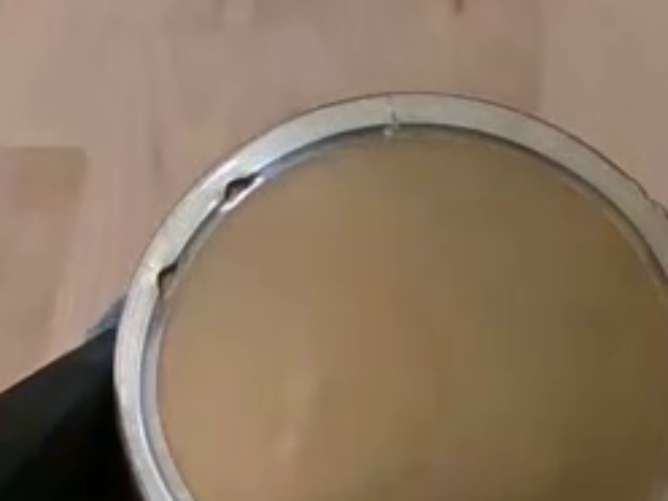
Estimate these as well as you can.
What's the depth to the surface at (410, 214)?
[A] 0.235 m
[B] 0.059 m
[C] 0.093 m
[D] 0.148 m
[C] 0.093 m
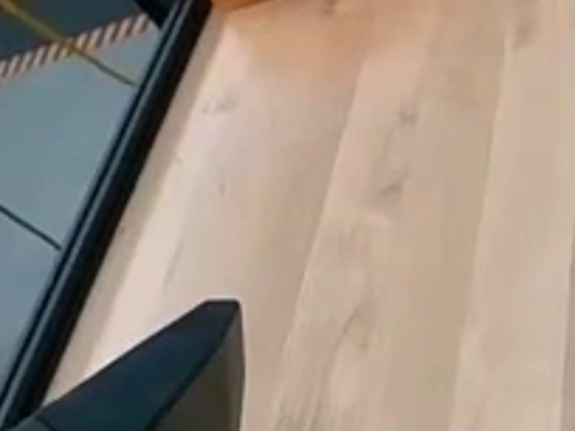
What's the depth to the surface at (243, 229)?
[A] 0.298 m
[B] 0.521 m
[B] 0.521 m
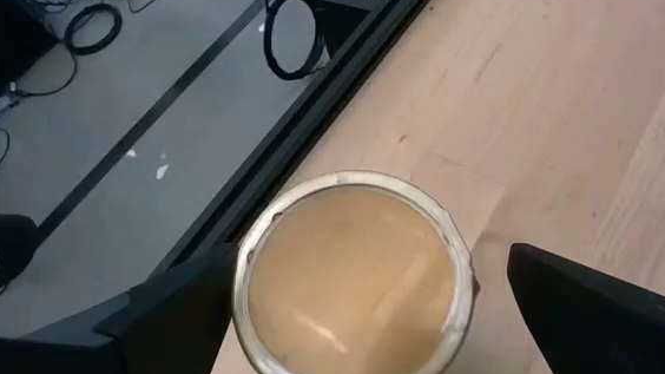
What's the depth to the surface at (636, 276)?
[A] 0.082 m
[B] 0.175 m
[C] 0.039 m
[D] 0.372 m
[B] 0.175 m
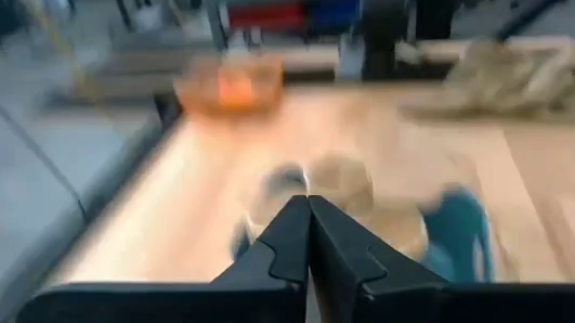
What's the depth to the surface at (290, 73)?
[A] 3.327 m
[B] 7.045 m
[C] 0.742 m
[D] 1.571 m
[C] 0.742 m
